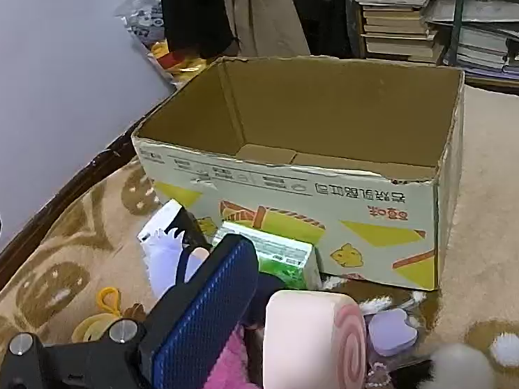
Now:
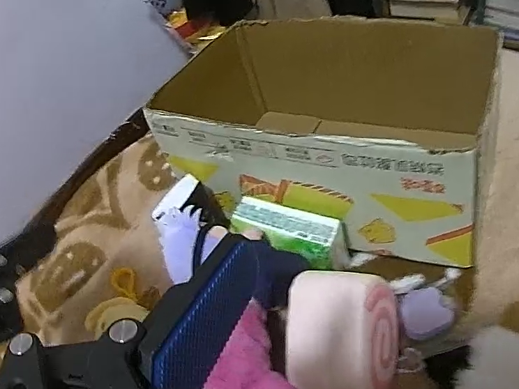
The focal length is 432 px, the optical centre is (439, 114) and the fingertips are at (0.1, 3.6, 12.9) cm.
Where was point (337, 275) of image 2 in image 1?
[312, 293]
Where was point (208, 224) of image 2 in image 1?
[191, 245]
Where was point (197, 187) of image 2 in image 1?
[180, 211]
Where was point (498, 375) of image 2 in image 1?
[460, 388]
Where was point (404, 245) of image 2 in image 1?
[372, 268]
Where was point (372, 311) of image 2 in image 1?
[341, 327]
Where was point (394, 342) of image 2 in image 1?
[362, 357]
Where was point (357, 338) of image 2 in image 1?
[329, 352]
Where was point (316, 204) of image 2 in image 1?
[291, 230]
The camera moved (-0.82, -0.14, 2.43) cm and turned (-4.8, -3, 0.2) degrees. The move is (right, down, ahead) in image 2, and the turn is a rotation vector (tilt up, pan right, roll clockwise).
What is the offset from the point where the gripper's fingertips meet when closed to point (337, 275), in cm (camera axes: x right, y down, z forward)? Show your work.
In image 1: (312, 293)
Lens distortion: too large to triangulate
Depth ≈ 22.6 cm
Right of the camera ≈ -5.7 cm
Down from the camera ≈ 9.1 cm
Offset = (right, down, depth) − fingertips = (-5.7, 9.1, 22.6) − (0.1, 3.6, 12.9) = (-5.8, 5.5, 9.7) cm
Between the fingers? no
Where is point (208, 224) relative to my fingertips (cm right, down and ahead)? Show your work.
In image 1: (191, 245)
Lens distortion: too large to triangulate
Depth ≈ 24.7 cm
Right of the camera ≈ -15.2 cm
Down from the camera ≈ 7.2 cm
Offset = (right, down, depth) − fingertips = (-15.2, 7.2, 24.7) − (0.1, 3.6, 12.9) = (-15.3, 3.6, 11.8) cm
Between the fingers? no
